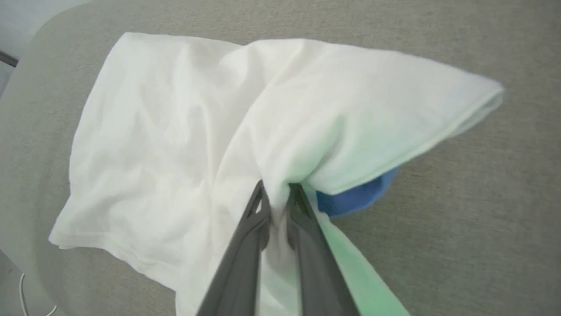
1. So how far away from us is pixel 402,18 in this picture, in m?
0.175 m, roughly.
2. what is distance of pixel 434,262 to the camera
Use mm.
128 mm from the camera.
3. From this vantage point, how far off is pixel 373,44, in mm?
Estimated at 177 mm.
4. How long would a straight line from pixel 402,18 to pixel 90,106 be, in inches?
I get 12.2 in.
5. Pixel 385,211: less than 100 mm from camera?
No
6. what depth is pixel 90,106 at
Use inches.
8.6 in.
